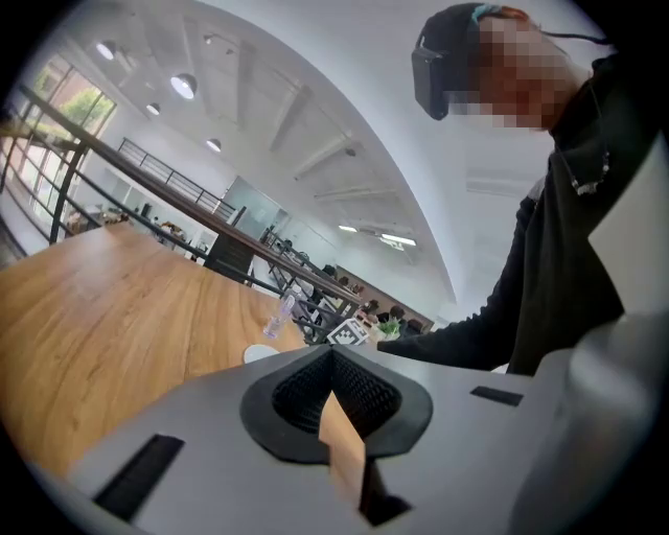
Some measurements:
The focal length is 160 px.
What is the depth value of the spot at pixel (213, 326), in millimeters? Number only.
388
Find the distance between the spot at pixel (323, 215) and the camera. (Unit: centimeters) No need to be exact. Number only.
594
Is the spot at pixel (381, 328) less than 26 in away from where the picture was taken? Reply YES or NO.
NO
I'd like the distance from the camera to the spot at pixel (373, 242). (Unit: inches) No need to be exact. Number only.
209
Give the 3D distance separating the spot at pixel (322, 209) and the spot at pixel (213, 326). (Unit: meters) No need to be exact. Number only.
6.04
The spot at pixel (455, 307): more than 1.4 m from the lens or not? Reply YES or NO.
YES
